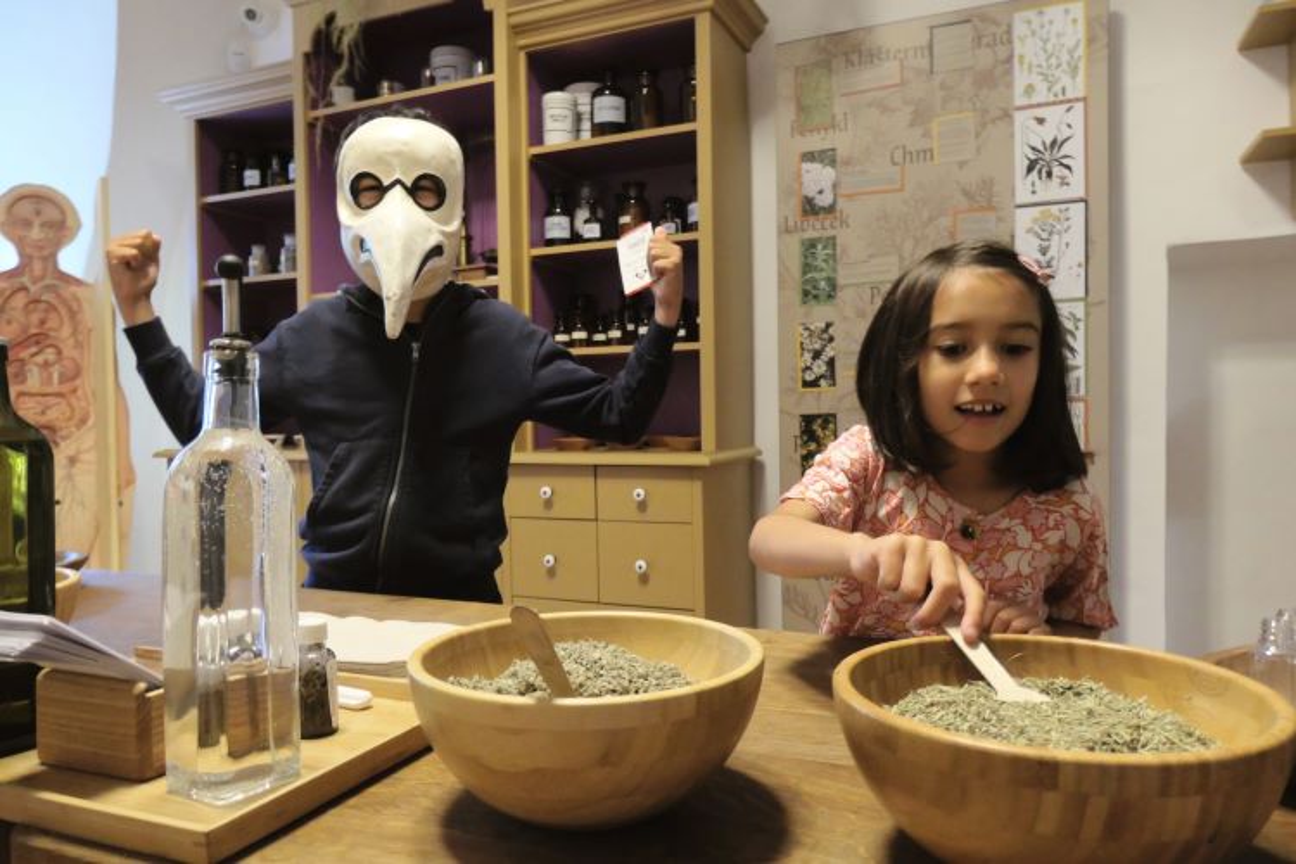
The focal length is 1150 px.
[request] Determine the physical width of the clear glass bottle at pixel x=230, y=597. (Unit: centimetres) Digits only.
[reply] 8.2
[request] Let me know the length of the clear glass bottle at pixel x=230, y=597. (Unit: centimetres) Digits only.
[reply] 34.2
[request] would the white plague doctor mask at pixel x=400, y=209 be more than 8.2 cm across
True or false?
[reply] True
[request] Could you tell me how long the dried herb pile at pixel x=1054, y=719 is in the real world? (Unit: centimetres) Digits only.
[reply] 19.5
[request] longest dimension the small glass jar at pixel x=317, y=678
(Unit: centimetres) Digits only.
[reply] 8.9
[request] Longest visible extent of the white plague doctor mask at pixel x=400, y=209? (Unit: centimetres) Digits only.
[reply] 31.6
